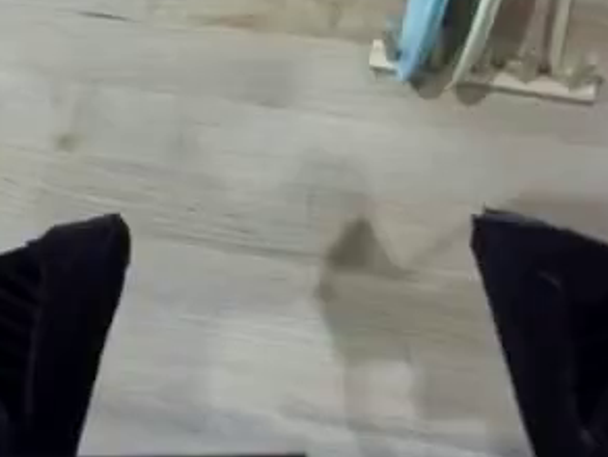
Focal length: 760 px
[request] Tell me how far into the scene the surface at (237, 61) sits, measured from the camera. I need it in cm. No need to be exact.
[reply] ~47 centimeters
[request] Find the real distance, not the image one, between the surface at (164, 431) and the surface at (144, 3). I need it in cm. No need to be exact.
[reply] ~27 centimeters
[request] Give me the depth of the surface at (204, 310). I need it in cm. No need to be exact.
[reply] ~46 centimeters
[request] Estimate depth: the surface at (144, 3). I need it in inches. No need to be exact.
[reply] ~19 inches
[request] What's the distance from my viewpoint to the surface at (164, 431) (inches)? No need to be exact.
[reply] ~18 inches
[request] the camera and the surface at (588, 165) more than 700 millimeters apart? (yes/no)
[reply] no
